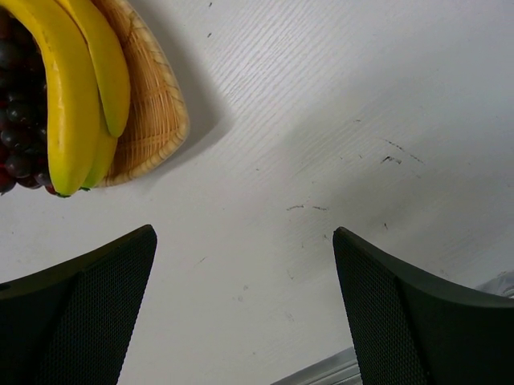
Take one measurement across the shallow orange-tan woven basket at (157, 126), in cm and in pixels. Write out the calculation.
Actual size ≈ 12.4 cm
Opposite edges: (138, 15), (145, 173)
Size in the image = sqrt((145 - 138)^2 + (173 - 15)^2) = 158 px
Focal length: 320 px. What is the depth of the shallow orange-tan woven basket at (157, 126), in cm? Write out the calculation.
Distance = focal length * actual size / size in the image = 320 * 12.4 / 158 = 25.1 cm
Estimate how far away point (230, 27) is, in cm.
24.8
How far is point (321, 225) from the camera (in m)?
0.274
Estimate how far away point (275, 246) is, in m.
0.294
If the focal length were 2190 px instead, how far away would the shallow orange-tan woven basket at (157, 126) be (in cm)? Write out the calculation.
Distance = focal length * actual size / size in the image = 2190 * 12.4 / 158 = 171.9 cm
